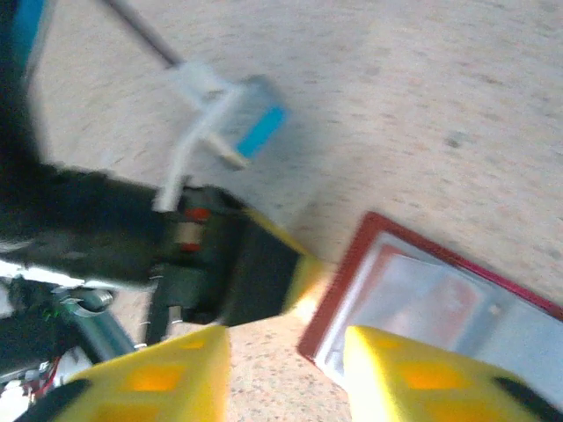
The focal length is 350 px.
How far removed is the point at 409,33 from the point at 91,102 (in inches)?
12.45

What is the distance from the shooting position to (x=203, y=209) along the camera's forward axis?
152 millimetres

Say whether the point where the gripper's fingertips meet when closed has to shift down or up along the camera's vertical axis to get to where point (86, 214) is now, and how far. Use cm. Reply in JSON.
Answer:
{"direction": "up", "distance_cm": 3.4}

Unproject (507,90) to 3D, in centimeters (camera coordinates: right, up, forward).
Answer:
(11.2, 6.2, 17.1)

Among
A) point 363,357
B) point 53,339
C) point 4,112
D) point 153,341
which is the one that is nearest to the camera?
point 363,357

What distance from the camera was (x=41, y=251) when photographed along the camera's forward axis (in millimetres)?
146

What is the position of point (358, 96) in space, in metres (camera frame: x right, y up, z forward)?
(0.046, 0.072, 0.210)

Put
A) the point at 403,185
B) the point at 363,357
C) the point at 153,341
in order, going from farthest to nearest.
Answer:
the point at 403,185 > the point at 153,341 > the point at 363,357

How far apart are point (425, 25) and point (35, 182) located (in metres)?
0.207

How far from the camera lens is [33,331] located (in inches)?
14.10

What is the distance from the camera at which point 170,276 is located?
0.475 feet

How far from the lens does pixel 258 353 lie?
0.250 m

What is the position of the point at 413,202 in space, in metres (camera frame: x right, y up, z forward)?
(0.074, 0.007, 0.194)

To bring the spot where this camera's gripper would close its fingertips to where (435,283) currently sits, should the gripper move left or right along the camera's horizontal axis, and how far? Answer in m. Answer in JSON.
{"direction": "right", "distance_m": 0.079}

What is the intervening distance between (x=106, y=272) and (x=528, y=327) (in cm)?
19.8

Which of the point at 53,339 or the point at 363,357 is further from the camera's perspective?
the point at 53,339

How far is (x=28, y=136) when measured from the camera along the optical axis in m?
0.118

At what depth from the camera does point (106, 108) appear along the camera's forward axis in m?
0.342

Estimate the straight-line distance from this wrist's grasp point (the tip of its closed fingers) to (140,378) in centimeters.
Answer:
3.8

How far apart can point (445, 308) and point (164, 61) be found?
0.287 meters

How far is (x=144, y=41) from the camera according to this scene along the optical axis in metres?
0.311

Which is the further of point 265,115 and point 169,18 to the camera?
point 169,18

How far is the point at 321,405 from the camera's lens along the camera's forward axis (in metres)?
0.224

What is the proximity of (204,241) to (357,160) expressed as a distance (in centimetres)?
11.0

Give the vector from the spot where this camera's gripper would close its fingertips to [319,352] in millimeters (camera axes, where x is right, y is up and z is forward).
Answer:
(23, -55, 131)

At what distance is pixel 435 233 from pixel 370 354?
0.135 m
